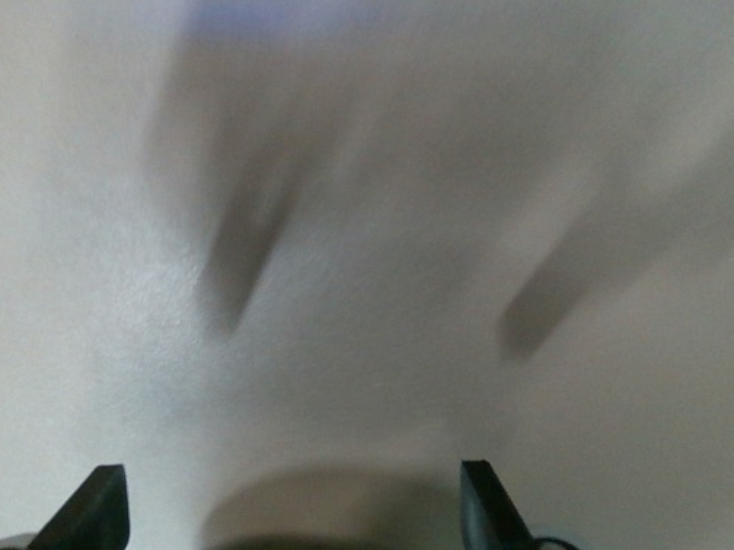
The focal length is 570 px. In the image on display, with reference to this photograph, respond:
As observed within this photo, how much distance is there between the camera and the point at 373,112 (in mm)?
139

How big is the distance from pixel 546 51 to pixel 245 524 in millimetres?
199

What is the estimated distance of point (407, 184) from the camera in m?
0.149

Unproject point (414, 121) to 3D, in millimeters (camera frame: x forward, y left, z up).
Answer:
(140, -12, 38)

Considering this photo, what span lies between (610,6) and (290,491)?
7.31 inches

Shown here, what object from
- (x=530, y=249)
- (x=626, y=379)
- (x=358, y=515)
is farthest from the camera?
(x=358, y=515)

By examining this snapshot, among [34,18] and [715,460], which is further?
[715,460]

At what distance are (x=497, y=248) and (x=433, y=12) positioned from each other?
0.064 meters

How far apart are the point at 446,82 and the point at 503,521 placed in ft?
0.326

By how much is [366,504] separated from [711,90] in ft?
0.570

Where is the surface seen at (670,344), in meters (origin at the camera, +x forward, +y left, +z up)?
(0.174, -0.091, -0.021)

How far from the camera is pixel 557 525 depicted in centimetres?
22.1

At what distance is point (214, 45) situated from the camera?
0.131m

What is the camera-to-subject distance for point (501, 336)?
17.4 centimetres

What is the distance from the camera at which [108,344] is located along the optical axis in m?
0.178

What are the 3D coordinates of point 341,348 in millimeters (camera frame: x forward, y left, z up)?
(177, 8, -23)

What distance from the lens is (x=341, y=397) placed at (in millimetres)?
188

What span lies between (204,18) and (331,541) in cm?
19.7

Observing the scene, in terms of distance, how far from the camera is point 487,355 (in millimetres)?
178

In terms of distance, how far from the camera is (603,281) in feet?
0.535

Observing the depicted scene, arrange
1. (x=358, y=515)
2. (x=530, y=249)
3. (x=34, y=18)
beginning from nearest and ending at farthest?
1. (x=34, y=18)
2. (x=530, y=249)
3. (x=358, y=515)

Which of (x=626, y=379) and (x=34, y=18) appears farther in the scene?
(x=626, y=379)
